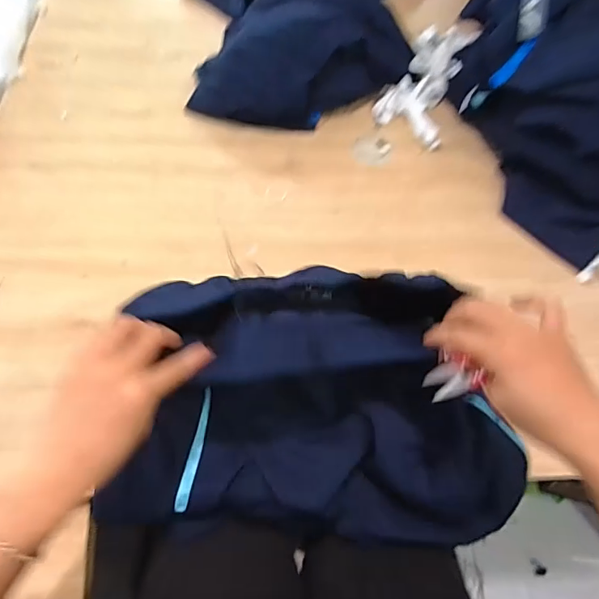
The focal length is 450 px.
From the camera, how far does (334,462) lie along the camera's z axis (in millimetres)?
449

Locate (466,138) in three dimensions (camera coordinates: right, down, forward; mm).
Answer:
(272, -261, 738)

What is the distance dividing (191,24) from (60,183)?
16.42 inches

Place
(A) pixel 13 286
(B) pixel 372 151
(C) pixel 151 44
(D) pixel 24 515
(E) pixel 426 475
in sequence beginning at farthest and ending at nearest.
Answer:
1. (C) pixel 151 44
2. (B) pixel 372 151
3. (A) pixel 13 286
4. (E) pixel 426 475
5. (D) pixel 24 515

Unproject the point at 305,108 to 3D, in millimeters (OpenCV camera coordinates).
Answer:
(9, -292, 692)

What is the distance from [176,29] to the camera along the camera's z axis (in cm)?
84.0

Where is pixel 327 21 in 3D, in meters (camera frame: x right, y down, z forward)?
(0.041, -0.409, 0.667)

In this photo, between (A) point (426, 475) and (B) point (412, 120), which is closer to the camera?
(A) point (426, 475)

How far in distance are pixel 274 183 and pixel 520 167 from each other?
14.26 inches

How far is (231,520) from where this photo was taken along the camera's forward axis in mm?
505

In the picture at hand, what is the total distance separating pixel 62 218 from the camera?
0.622 metres

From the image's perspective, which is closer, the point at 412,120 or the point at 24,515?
the point at 24,515

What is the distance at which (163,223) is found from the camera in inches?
25.03

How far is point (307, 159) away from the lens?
2.294ft

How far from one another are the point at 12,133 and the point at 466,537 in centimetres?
83.6

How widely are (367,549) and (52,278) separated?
496mm

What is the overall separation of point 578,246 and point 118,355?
628mm

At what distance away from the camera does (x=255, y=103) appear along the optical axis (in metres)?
0.705

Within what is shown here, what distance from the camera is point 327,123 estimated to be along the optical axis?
74.5 cm

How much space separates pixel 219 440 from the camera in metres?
0.476

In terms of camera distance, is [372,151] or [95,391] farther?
[372,151]

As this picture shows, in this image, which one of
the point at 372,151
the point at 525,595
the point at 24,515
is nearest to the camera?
the point at 24,515

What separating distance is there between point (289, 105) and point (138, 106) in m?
0.257
